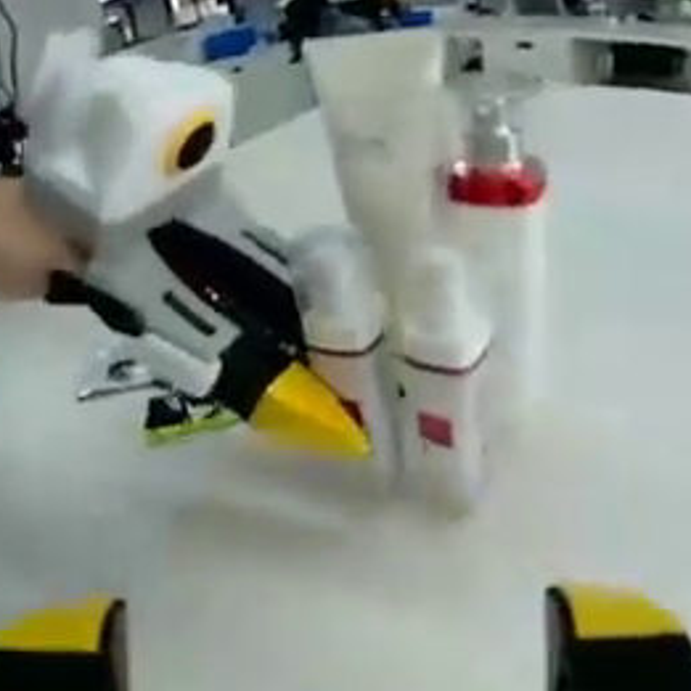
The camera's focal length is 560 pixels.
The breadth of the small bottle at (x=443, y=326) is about 3.1cm.
